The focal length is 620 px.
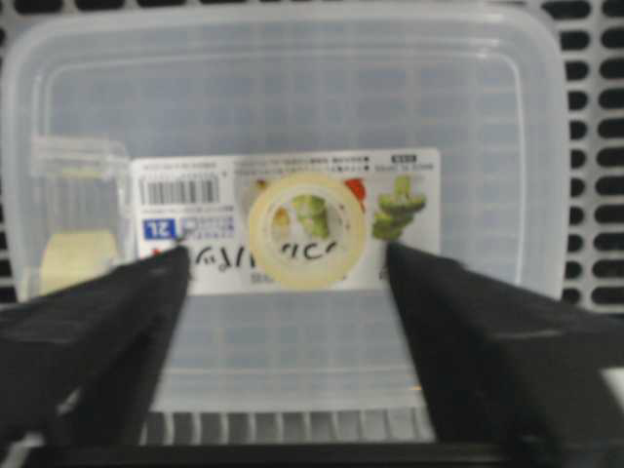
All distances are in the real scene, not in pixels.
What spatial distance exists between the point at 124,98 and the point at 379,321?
0.128m

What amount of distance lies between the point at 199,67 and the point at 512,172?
122mm

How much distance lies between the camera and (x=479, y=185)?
232 mm

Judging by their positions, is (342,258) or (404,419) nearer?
(342,258)

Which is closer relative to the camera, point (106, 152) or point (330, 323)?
point (106, 152)

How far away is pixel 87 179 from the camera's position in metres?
0.208

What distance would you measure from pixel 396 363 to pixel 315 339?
33 mm

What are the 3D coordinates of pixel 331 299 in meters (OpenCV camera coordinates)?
(0.012, 0.027, 0.241)

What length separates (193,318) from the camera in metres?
0.243

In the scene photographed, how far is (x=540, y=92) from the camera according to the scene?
0.226m

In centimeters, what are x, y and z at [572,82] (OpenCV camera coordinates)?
(13.3, -7.2, 30.1)

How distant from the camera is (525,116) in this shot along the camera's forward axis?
0.747ft

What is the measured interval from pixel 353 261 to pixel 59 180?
0.107 meters

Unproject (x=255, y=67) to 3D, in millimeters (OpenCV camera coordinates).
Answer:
(-16, -59, 226)

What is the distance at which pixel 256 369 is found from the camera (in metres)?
0.247

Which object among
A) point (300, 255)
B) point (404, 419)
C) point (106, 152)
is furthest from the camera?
point (404, 419)

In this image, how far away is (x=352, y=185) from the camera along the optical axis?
0.233 m

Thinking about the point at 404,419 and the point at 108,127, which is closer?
the point at 108,127

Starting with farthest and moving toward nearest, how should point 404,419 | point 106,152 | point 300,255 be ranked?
point 404,419
point 300,255
point 106,152

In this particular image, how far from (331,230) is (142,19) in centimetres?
10.4

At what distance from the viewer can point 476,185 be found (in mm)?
232

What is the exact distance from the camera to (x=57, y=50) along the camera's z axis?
8.86 inches
